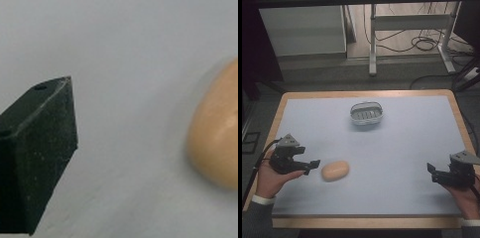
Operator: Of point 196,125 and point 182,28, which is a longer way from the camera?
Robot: Point 182,28.
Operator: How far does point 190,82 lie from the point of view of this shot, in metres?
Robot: Somewhere near 0.213 meters.
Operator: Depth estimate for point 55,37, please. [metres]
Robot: It's roughly 0.232 meters from the lens.
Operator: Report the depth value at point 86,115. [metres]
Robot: Roughly 0.206 meters.
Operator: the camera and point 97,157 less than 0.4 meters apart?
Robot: Yes.
